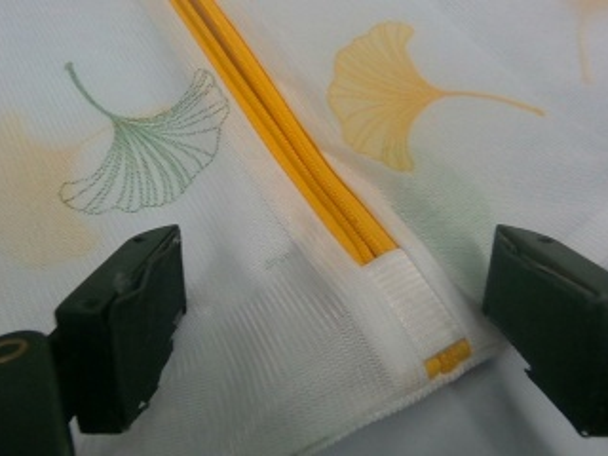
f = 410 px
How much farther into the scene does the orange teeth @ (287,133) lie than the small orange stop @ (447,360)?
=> 2.7 centimeters.
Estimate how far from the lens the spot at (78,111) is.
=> 12.6 centimeters.
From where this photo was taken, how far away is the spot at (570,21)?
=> 13.7 centimeters.
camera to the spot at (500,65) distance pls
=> 13.0 centimeters.
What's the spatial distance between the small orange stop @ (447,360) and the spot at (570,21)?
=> 12.1 centimeters.
